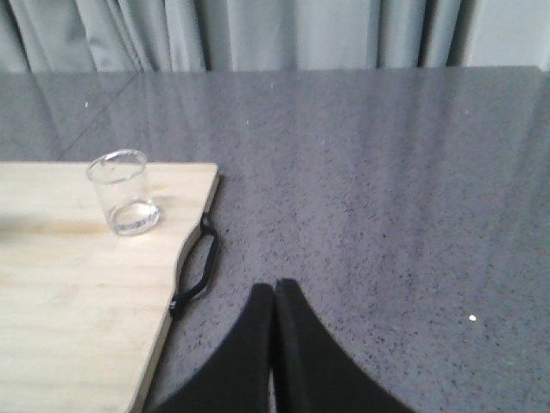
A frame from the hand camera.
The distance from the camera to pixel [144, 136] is 57.3 cm.
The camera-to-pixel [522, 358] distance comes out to 28.5 cm.
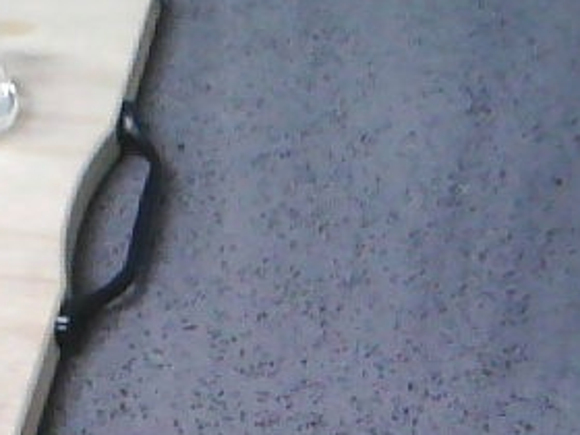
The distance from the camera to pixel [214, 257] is 37.1 cm.
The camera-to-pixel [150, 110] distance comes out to 42.6 cm.
